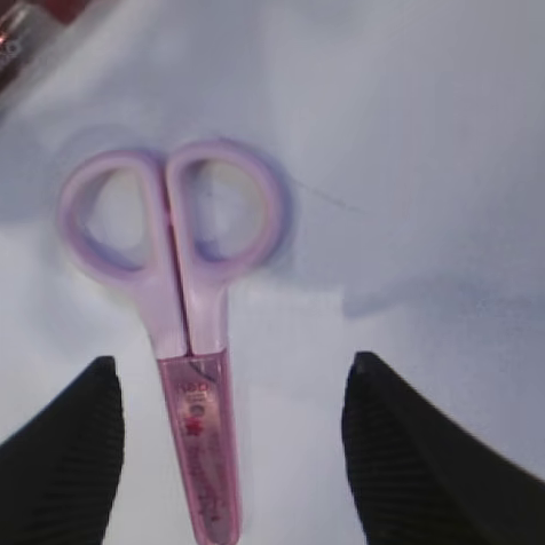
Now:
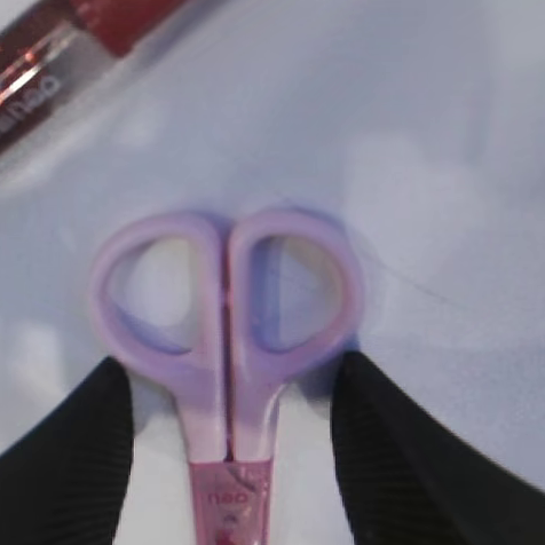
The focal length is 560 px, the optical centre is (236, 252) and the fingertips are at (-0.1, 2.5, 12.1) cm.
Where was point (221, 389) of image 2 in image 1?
[175, 294]
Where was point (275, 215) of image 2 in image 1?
[199, 144]
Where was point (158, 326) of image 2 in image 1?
[119, 249]
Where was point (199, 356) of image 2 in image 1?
[153, 269]
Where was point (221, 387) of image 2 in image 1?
[175, 293]
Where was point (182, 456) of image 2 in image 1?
[151, 355]
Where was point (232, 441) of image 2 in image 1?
[189, 338]
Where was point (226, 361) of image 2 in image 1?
[176, 271]
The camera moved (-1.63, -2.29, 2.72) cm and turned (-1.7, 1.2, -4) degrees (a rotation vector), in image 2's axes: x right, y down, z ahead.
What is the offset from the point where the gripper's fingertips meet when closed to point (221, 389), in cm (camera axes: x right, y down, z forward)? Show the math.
Same point in image 1: (175, 294)
Lens distortion: small
With the camera's turn undone = (175, 294) rotated by (1.7, -1.2, 4) degrees = (161, 273)
Disparity in y = 273 − 389 = -116 px
Pixels from centre = 273 − 252 = 21 px
Depth = (focal length × move down − pixels from centre × move ahead) / disparity = (560 × (-2.29) − 21 × 2.72) / (-116) = (-1282.4 − 57.12) / (-116) = -1339.52 / (-116) = 11.5 cm
Right of the camera = (x − centre x) × depth / focal length = (221 − 236) × 11.5 / 560 = -0.3 cm
Down from the camera = (y − centre y) × depth / focal length = (389 − 252) × 11.5 / 560 = 2.8 cm
Offset = (right, down, depth) − fingertips = (-0.3, 2.8, 11.5) − (-0.1, 2.5, 12.1) = (-0.2, 0.3, -0.6) cm
Is that point where the fingertips would close? yes
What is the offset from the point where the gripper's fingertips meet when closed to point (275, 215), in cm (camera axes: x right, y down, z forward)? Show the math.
Same point in image 1: (199, 144)
Lens distortion: small
With the camera's turn undone = (199, 144) rotated by (1.7, -1.2, 4) degrees = (195, 124)
Disparity in y = 124 − 215 = -91 px
Pixels from centre = 124 − 252 = -128 px
Depth = (focal length × move down − pixels from centre × move ahead) / disparity = (560 × (-2.29) − (-128) × 2.72) / (-91) = (-1282.4 − (-348.16)) / (-91) = -934.24 / (-91) = 10.3 cm
Right of the camera = (x − centre x) × depth / focal length = (275 − 236) × 10.3 / 560 = 0.7 cm
Down from the camera = (y − centre y) × depth / focal length = (215 − 252) × 10.3 / 560 = -0.7 cm
Offset = (right, down, depth) − fingertips = (0.7, -0.7, 10.3) − (-0.1, 2.5, 12.1) = (0.8, -3.2, -1.8) cm
Is that point where the fingertips would close? no
